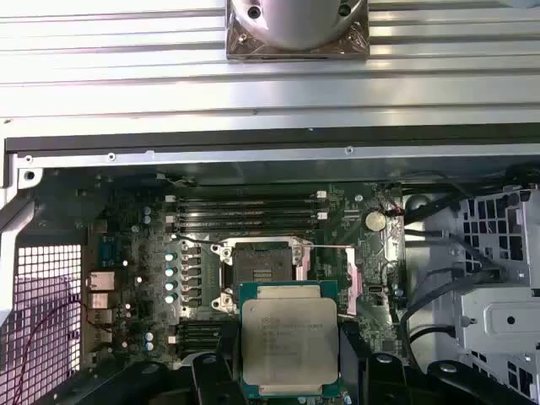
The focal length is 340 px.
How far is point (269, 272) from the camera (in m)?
0.331
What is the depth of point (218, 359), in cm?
10.9
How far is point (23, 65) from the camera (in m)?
0.378
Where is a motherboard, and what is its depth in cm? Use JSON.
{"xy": [180, 245], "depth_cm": 33.8}
